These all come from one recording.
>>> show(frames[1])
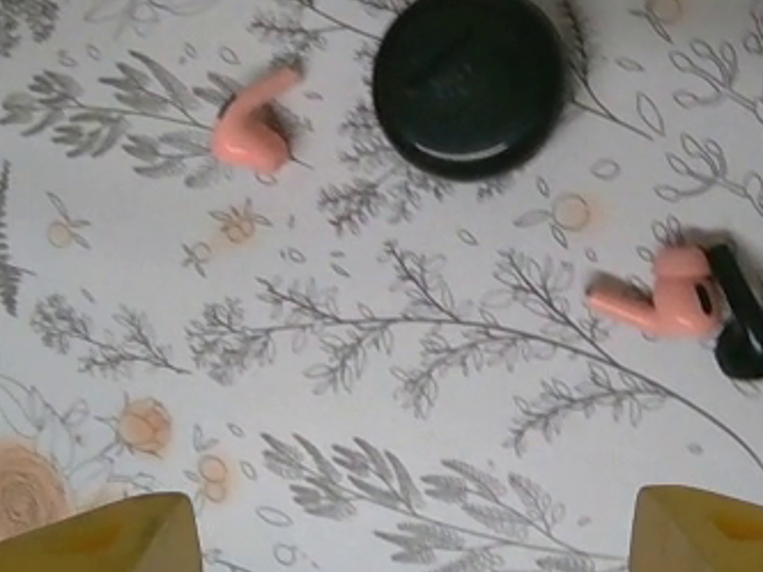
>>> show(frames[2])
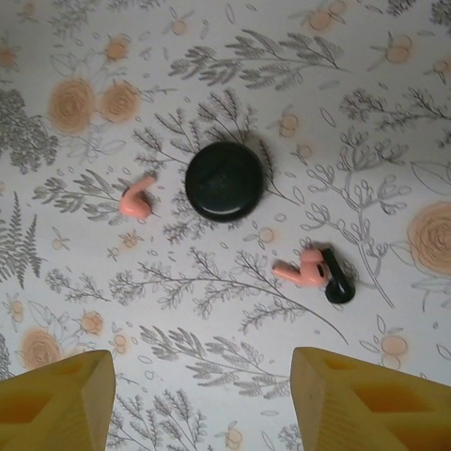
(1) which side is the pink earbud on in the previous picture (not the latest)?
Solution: left
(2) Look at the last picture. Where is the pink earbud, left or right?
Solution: left
